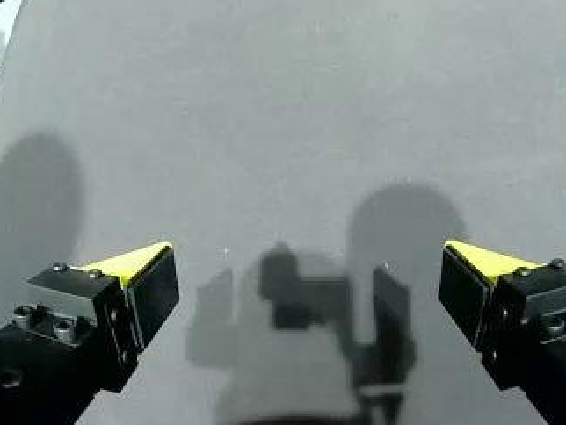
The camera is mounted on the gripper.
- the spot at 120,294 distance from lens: 3.2 in
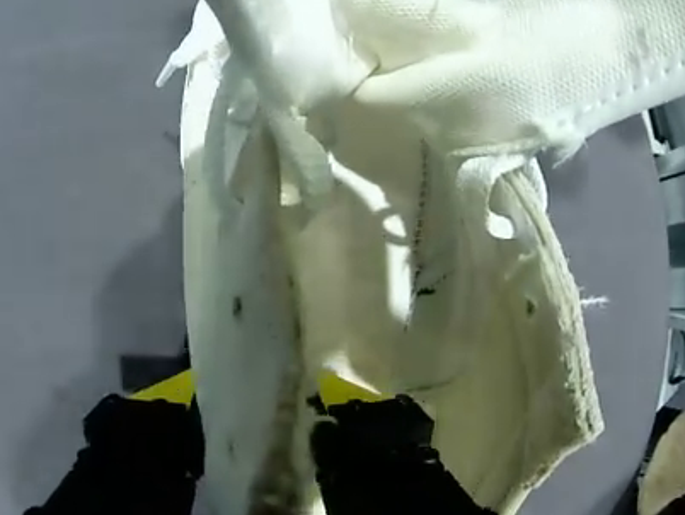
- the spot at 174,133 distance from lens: 5.3 in
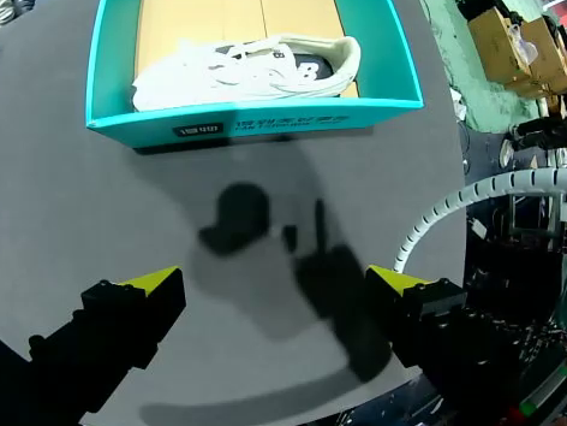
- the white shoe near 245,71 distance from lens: 9.4 in
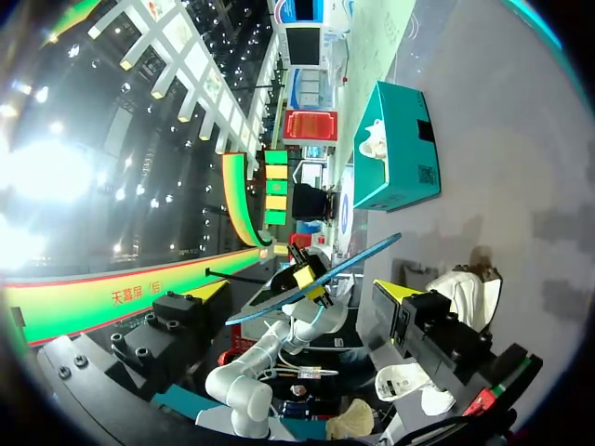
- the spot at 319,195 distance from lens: 290.8 in
